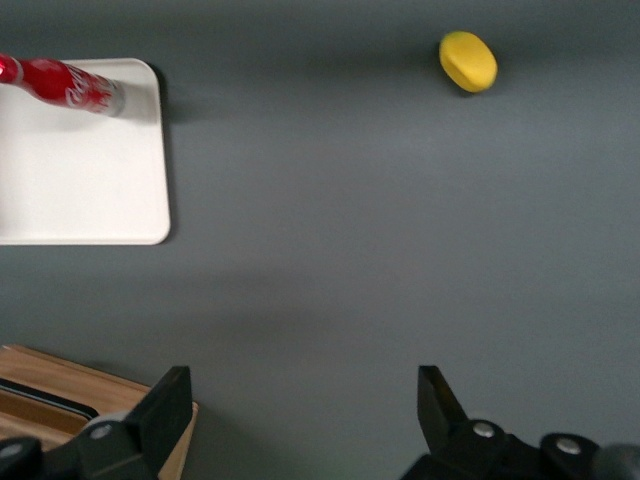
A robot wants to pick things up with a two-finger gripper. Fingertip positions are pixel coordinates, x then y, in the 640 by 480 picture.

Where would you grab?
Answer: [[439, 86], [489, 40]]

